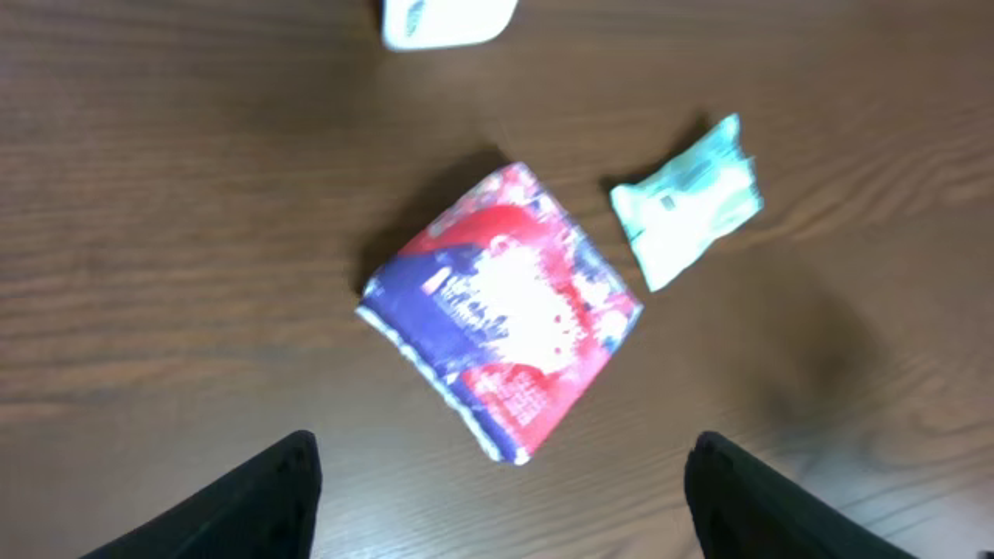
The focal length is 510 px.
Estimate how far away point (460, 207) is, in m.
0.285
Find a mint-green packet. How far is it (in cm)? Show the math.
Pixel: (677, 210)
Edges: (668, 161), (715, 238)
Apparent size = √((715 - 668)² + (238 - 161)²) = 90 px
Real size ≈ 6.7 cm
Distance from the camera = focal length · real size / apparent size = 510 · 6.7 / 90 = 38.0 cm
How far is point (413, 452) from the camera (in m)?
0.309
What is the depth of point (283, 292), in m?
0.293
